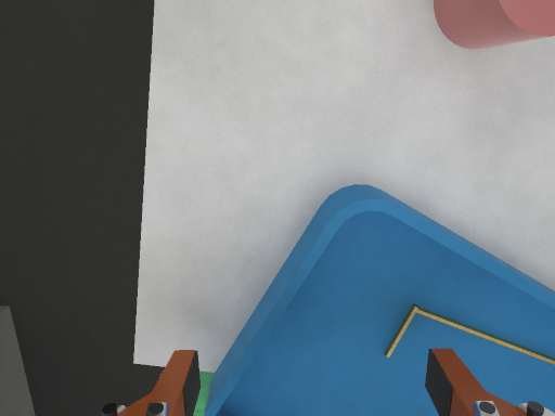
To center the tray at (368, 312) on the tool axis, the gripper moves 2.9 centimetres right and 0.7 centimetres up.
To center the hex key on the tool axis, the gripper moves 7.4 centimetres right and 0.0 centimetres up.
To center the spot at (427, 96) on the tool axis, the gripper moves 4.7 centimetres right and 10.6 centimetres up.
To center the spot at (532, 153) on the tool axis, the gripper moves 9.6 centimetres right and 8.2 centimetres up.
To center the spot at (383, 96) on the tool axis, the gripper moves 2.9 centimetres right and 10.6 centimetres up.
